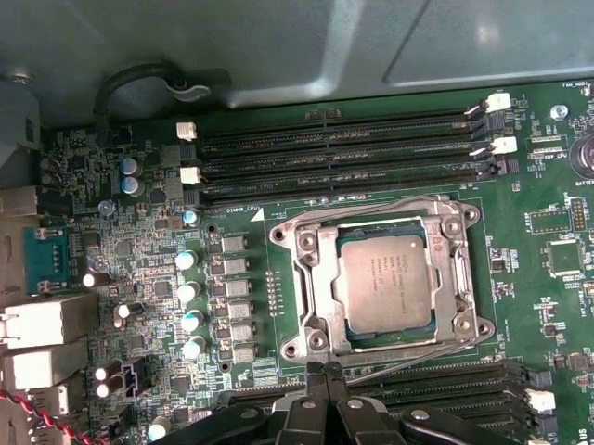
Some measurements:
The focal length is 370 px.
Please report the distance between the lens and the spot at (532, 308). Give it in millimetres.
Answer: 179 millimeters
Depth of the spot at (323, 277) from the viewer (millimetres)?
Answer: 171 millimeters
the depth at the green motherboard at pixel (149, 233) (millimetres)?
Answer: 178 millimeters
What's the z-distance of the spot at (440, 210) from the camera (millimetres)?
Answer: 177 millimeters
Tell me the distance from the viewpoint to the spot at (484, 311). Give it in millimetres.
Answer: 178 millimeters
